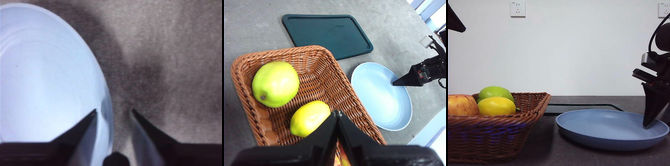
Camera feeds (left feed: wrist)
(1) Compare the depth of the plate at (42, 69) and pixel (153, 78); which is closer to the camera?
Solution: pixel (153, 78)
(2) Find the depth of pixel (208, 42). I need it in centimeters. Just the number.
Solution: 10.9
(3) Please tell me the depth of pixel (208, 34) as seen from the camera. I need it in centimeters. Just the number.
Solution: 10.9
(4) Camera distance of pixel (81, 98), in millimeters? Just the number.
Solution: 142
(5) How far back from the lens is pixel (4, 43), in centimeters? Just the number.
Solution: 15.4
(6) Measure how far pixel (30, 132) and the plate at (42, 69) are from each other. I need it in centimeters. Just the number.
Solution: 6.7
